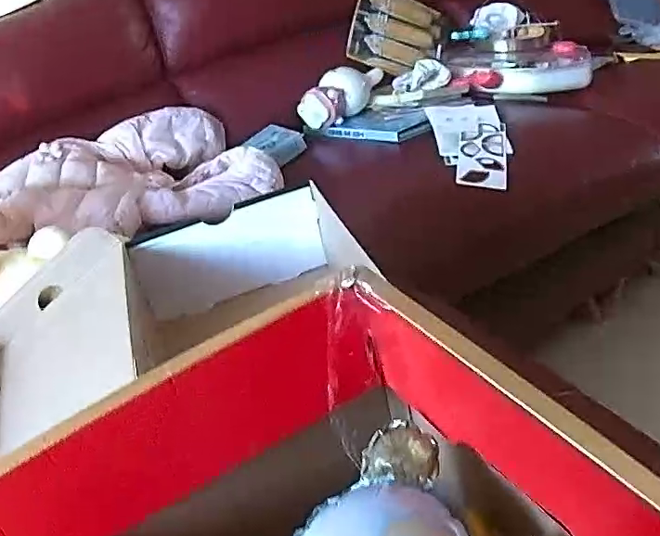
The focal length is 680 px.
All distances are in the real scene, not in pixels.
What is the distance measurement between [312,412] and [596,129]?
110.1 cm

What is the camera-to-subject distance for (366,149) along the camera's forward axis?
50.14 inches

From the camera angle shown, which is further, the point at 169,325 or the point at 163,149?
the point at 163,149

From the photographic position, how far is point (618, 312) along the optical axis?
1440 millimetres

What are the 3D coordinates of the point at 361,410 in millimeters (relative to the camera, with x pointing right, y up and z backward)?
(18, -82, -398)

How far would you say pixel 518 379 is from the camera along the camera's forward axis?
29.2 cm

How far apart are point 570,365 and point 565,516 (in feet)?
3.651

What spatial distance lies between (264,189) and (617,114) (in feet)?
2.476

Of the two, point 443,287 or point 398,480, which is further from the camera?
point 443,287

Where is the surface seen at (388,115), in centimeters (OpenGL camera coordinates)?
(11.1, 30.2, -134.1)

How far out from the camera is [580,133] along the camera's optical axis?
126.3 centimetres

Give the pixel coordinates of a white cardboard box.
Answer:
(153,295)

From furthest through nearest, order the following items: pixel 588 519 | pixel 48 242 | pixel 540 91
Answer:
pixel 540 91
pixel 48 242
pixel 588 519

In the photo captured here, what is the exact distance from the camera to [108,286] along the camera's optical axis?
70.3 cm

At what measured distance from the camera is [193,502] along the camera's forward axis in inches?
14.58

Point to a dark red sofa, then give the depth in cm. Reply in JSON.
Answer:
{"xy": [246, 26], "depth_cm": 145.6}

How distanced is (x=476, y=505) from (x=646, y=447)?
1.077 feet

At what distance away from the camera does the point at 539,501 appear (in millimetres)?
299

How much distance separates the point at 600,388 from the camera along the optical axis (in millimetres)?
1265
